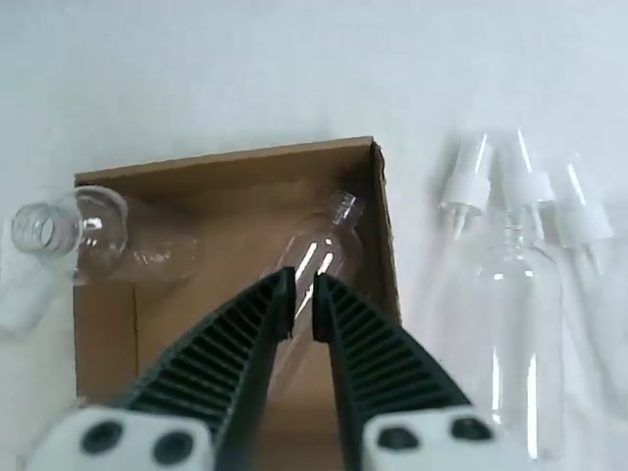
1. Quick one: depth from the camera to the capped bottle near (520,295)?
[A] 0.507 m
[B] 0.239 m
B
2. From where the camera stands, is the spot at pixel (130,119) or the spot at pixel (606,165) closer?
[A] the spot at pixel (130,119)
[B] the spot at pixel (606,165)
B
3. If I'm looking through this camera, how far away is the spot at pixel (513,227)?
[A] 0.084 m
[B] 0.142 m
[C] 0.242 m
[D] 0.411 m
C
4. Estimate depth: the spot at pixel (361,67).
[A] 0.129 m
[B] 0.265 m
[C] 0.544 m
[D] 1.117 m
B
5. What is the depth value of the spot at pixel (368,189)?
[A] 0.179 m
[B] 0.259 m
B
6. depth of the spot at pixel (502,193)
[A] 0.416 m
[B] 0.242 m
B
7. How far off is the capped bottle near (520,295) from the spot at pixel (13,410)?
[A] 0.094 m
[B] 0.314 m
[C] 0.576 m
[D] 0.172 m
B
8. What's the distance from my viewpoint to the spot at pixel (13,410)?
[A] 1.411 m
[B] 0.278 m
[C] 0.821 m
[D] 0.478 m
B
